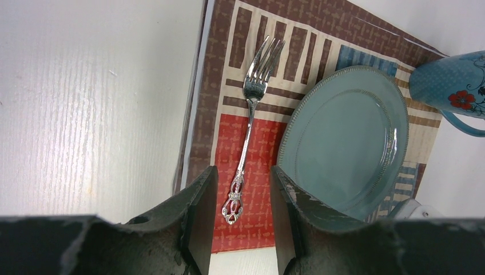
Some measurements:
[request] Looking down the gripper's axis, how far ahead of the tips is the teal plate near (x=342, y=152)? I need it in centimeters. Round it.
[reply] Approx. 11 cm.
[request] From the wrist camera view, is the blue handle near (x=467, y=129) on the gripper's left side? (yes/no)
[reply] no
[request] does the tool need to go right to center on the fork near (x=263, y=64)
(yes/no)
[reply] yes
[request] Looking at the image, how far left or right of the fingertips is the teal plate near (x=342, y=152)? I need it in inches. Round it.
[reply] 5 in to the right, roughly.
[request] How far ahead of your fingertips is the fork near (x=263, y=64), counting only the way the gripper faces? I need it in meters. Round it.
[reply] About 0.14 m along the axis.
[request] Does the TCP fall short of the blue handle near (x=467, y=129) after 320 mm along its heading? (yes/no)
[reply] no
